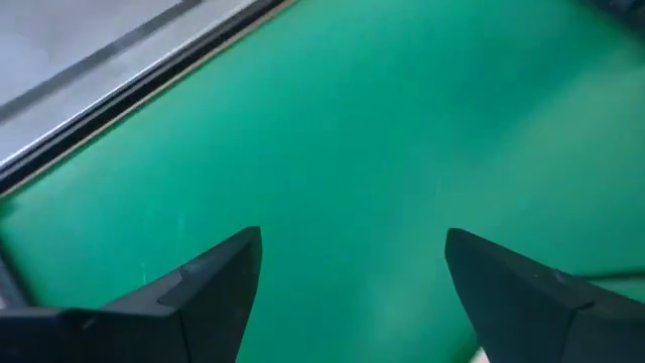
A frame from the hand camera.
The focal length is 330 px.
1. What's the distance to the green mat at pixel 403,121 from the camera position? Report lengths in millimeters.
445 mm
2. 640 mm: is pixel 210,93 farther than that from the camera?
no
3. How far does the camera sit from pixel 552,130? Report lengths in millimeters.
434 mm
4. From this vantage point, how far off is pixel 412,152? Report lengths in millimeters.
431 mm
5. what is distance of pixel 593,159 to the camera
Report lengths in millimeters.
420 mm
